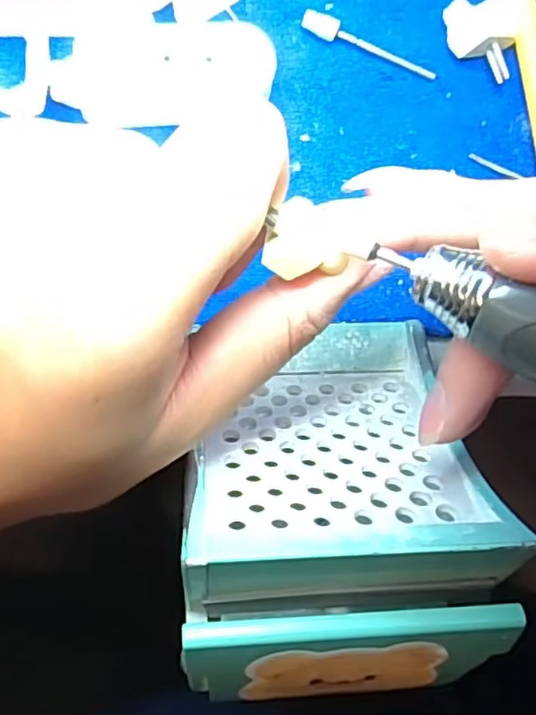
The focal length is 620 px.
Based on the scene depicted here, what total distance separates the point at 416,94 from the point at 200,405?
0.144 metres

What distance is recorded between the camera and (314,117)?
0.685 ft

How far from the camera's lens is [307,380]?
0.194 m

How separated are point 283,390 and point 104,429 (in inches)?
3.13

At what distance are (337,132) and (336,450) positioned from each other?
109 millimetres

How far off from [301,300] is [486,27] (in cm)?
14.3

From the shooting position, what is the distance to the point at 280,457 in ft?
0.545

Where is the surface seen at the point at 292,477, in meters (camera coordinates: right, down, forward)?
(0.006, 0.031, 0.160)

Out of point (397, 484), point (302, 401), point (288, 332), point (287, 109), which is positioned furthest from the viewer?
point (287, 109)

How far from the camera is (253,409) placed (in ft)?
0.592

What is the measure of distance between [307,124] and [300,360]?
0.080 metres

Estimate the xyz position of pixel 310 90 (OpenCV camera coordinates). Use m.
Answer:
(0.014, -0.091, 0.210)

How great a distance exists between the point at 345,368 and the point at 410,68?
0.352ft

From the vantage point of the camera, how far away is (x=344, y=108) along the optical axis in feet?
0.690

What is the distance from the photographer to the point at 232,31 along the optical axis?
193 mm

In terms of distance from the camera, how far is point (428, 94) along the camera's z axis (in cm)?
21.4

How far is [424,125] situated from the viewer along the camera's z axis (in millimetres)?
212

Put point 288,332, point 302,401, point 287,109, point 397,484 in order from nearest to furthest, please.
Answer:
1. point 288,332
2. point 397,484
3. point 302,401
4. point 287,109

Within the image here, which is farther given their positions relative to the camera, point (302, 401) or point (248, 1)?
point (248, 1)

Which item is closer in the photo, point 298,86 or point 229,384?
point 229,384

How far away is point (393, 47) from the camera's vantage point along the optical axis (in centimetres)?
21.5

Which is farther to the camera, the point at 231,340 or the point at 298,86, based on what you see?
the point at 298,86

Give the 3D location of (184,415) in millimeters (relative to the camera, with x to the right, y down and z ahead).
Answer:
(-18, 13, 135)
